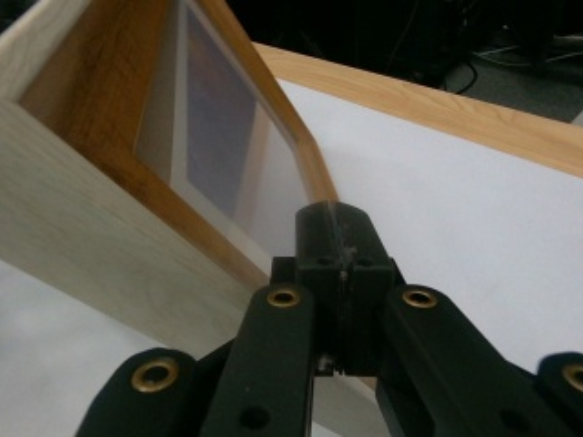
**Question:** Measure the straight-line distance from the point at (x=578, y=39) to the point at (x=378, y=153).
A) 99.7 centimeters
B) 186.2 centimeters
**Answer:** B)

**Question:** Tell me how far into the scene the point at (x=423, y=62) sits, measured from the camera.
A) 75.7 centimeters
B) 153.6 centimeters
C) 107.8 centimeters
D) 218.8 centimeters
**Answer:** B)

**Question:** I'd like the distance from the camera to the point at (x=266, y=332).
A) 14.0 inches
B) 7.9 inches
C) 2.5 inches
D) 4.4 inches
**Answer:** C)

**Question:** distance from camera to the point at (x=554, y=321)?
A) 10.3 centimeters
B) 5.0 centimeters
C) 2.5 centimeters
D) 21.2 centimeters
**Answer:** D)

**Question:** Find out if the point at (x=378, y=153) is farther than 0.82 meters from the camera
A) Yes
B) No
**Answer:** B)

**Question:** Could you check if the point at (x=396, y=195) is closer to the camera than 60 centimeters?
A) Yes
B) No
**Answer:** A)

